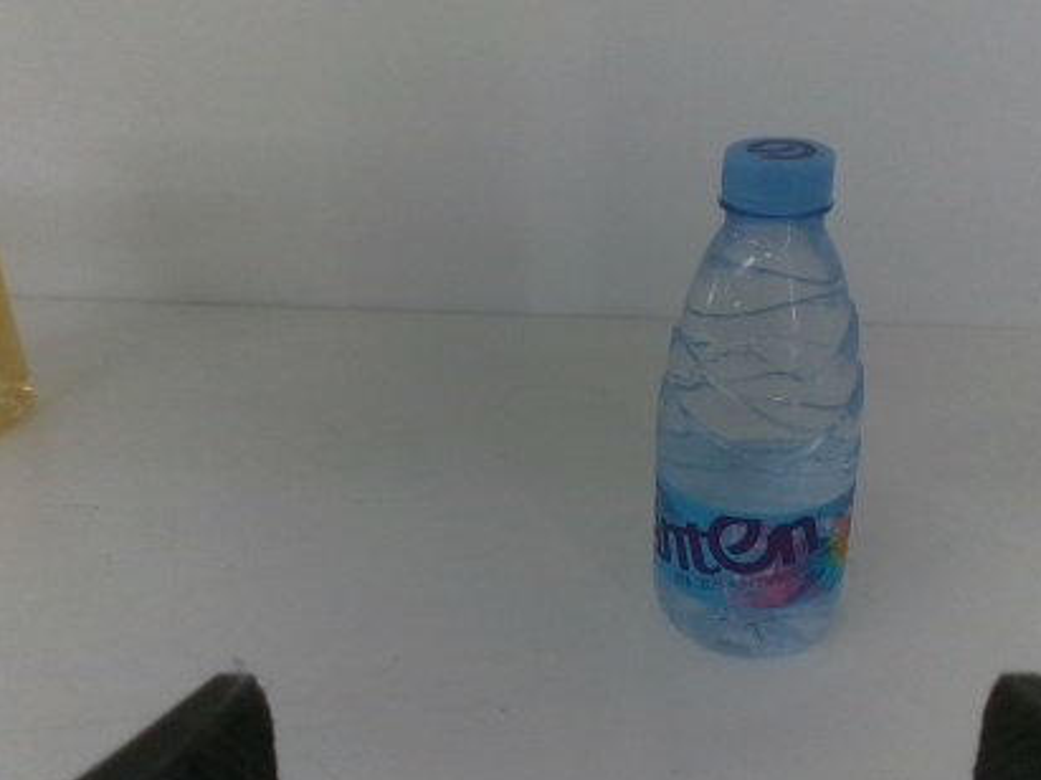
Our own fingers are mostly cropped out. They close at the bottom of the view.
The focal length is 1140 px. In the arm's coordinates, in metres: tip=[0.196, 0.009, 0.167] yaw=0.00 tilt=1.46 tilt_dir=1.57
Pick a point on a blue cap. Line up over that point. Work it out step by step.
Blue cap: pixel (776, 165)
Spot straight below the gripper: below the picture
Error right in the picture ≈ 0.051 m
Error up in the picture ≈ 0.224 m
Picture right, in the arm's axes = (cos(yaw), sin(yaw)) = (cos(0.00), sin(0.00)) = (1.000, 0.000)
Picture up, in the arm's axes = (-sin(yaw), cos(yaw)) = (0.000, 1.000)
Move = error right × picture right + error up × picture up = 0.051 × (1.000, 0.000) + 0.224 × (0.000, 1.000) = (0.051, 0.224) m
Target = tip + move = (0.196, 0.009) + (0.051, 0.224) = (0.247, 0.233) m
Length of the move = √(0.051² + 0.224²) = 0.230 m
Already lined up (within 0.02 m)? 0.230 ≥ 0.02, so no
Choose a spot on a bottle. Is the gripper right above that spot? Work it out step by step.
Bottle: pixel (758, 416)
Spot straight below the gripper: below the picture
Error right in the picture ≈ 0.050 m
Error up in the picture ≈ 0.220 m
Picture right, in the arm's axes = (cos(yaw), sin(yaw)) = (cos(0.00), sin(0.00)) = (1.000, 0.000)
Picture up, in the arm's axes = (-sin(yaw), cos(yaw)) = (0.000, 1.000)
Move = error right × picture right + error up × picture up = 0.050 × (1.000, 0.000) + 0.220 × (0.000, 1.000) = (0.050, 0.220) m
Target = tip + move = (0.196, 0.009) + (0.050, 0.220) = (0.246, 0.229) m
Length of the move = √(0.050² + 0.220²) = 0.226 m
Lined up (within 0.02 m)? 0.226 ≥ 0.02, so no
